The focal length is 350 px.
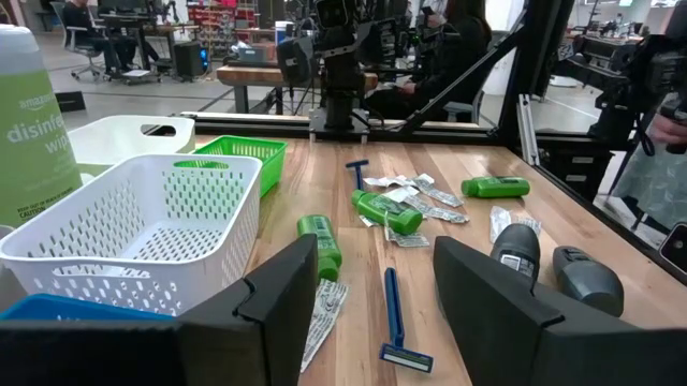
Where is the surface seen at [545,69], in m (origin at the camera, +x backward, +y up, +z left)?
(-0.658, 0.242, -0.381)

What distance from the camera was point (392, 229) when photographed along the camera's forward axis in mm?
399

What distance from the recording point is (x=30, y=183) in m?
0.293

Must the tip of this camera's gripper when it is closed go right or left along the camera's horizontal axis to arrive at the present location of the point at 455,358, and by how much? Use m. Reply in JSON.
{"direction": "right", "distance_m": 0.068}

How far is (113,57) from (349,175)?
431.3cm

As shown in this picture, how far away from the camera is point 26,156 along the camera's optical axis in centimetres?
28.5

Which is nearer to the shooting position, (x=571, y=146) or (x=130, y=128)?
(x=130, y=128)

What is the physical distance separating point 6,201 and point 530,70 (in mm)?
773

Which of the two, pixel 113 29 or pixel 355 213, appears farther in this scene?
pixel 113 29

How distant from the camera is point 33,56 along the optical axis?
28.4 cm

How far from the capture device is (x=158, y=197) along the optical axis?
388mm

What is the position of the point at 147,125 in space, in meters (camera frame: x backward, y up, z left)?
(-0.572, 0.116, 0.329)

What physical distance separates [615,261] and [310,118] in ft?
1.812

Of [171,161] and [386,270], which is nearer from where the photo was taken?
[386,270]

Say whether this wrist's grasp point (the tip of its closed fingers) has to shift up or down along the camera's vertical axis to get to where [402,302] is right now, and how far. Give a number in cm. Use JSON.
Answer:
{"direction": "down", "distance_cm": 7.2}

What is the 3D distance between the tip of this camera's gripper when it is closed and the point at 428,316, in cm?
19.6

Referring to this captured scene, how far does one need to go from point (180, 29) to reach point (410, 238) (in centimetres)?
435.1

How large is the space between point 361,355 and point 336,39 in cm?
46.0

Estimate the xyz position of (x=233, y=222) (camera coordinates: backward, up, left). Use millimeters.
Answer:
(-269, -21, 87)

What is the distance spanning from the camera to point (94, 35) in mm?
3627

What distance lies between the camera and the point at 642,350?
40 millimetres

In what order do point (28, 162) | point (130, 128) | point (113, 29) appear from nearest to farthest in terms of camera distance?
point (28, 162) → point (130, 128) → point (113, 29)

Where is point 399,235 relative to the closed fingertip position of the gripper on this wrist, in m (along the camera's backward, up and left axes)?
(-0.282, -0.026, -0.050)

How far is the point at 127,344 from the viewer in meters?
0.034

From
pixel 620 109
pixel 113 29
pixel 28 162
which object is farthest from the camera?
pixel 113 29

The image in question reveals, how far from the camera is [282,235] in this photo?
14.98 inches

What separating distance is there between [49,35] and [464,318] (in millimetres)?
5666
